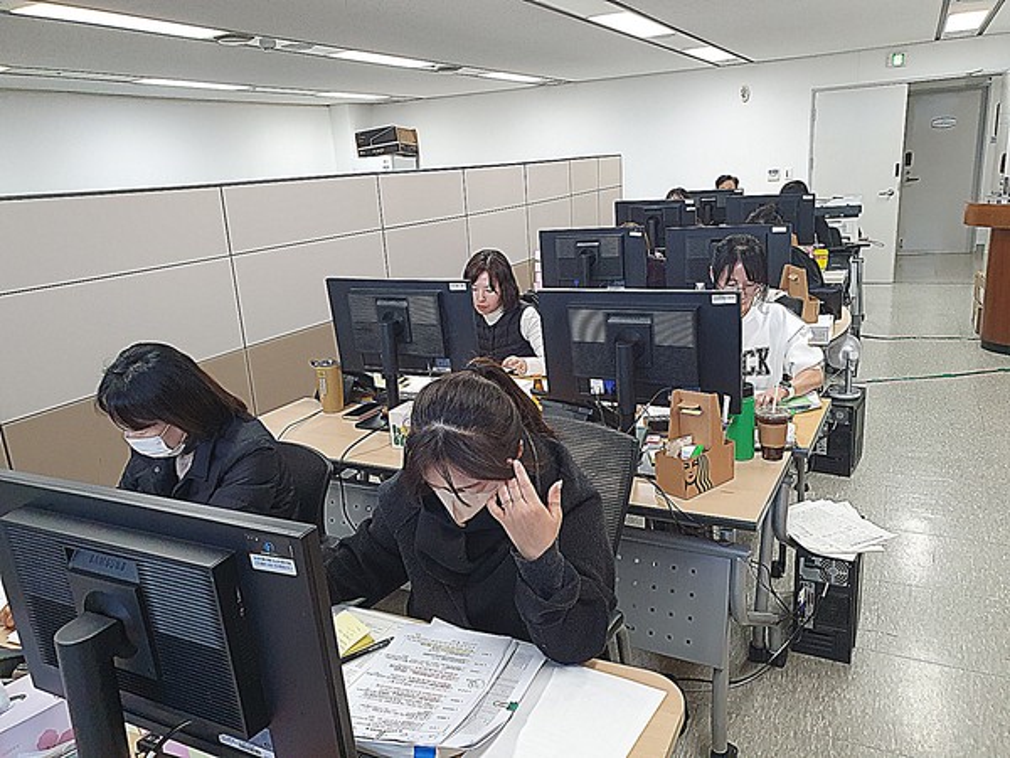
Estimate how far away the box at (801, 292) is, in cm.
362.2
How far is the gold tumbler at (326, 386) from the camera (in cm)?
281.6
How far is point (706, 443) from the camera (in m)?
1.929
